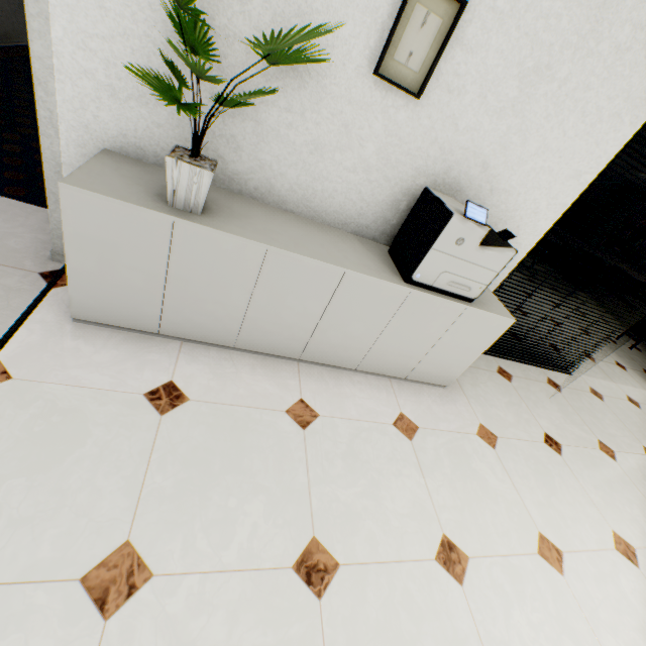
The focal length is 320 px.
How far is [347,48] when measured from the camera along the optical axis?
5.02ft

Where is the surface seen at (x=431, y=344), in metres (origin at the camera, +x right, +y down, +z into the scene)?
(0.76, 0.15, 2.26)

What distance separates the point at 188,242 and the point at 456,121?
5.23ft

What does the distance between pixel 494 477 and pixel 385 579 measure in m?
1.13

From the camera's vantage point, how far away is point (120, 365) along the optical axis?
1.70 meters

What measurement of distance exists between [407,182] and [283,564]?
2097 millimetres

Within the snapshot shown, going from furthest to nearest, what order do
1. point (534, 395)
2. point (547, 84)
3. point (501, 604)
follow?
point (534, 395), point (547, 84), point (501, 604)

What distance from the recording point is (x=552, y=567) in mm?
1840

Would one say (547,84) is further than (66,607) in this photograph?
Yes

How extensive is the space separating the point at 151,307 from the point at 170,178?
699mm

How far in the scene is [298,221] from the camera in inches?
77.2

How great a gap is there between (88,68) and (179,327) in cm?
127

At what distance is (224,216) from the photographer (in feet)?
5.37

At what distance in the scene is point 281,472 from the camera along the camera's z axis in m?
1.62

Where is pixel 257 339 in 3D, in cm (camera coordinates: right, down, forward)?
(-41, 10, 202)

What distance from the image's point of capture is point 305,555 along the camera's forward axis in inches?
54.9

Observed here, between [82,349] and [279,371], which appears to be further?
[279,371]

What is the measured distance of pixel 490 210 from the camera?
219 centimetres

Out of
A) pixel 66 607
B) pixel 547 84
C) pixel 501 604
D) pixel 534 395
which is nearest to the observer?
pixel 66 607

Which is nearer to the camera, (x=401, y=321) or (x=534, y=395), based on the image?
(x=401, y=321)

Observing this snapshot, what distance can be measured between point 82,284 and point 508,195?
2563 mm

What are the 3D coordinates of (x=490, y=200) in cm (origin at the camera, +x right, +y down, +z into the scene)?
(111, -81, 214)

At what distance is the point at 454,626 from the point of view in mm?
1425
